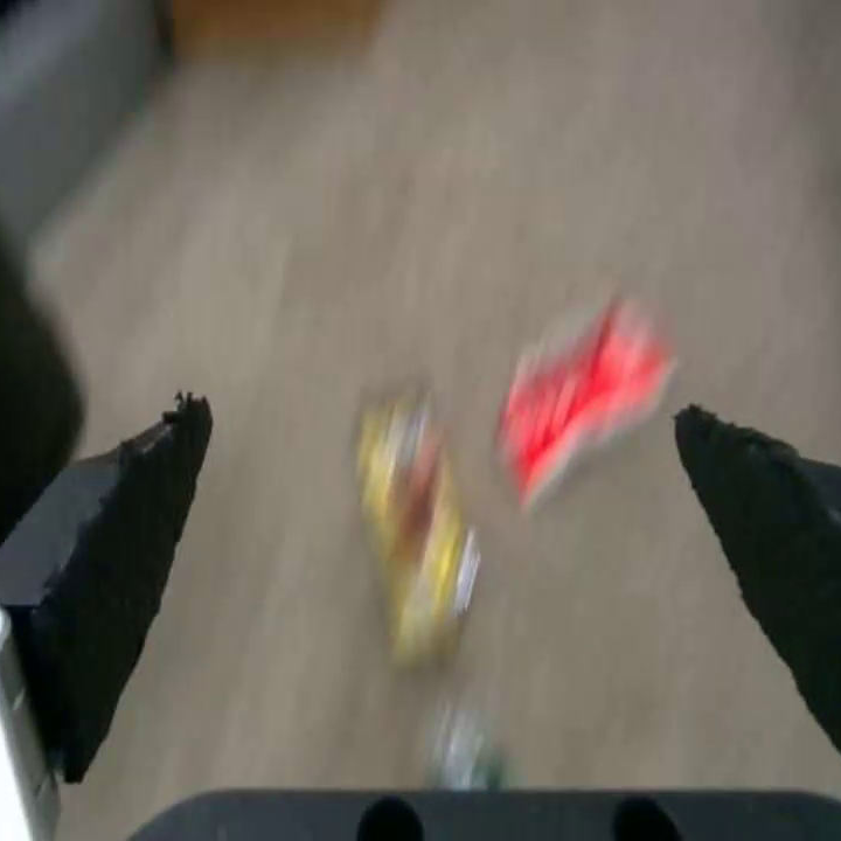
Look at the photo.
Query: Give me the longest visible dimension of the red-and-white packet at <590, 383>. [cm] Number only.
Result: 16.3
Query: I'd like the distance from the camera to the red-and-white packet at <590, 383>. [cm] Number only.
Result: 48.9
